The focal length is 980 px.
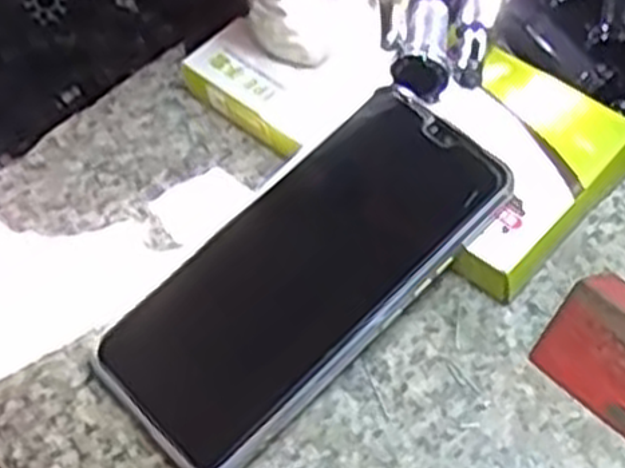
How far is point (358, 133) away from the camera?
0.386 metres

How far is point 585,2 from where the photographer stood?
1.359 feet

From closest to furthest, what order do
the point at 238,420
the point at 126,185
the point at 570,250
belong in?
1. the point at 238,420
2. the point at 570,250
3. the point at 126,185

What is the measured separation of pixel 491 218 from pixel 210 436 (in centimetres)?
12.7

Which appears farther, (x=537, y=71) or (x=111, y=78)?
(x=111, y=78)

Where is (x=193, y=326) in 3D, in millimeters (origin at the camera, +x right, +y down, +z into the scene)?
(-43, 34, 362)

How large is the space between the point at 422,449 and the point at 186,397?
8.4cm

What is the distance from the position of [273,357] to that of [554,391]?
10.1cm

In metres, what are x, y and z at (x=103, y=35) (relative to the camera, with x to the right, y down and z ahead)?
(-0.093, -0.089, 0.459)

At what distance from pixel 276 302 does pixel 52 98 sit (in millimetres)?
184

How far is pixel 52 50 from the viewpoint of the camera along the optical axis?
475mm

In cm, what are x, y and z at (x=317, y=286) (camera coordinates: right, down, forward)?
(0.2, 1.9, 35.3)

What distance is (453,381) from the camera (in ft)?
1.159

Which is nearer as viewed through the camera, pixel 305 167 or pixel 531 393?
pixel 531 393

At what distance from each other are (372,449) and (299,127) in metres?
0.146

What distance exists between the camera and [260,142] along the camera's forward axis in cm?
42.8

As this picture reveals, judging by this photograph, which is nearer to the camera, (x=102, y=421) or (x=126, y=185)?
(x=102, y=421)

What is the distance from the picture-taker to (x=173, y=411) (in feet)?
1.136

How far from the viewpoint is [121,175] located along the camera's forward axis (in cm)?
43.0

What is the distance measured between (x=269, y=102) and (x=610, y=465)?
0.204 m

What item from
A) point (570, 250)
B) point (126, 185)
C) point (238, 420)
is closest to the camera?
point (238, 420)

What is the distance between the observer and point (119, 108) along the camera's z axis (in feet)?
1.491

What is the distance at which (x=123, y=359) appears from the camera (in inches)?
14.41
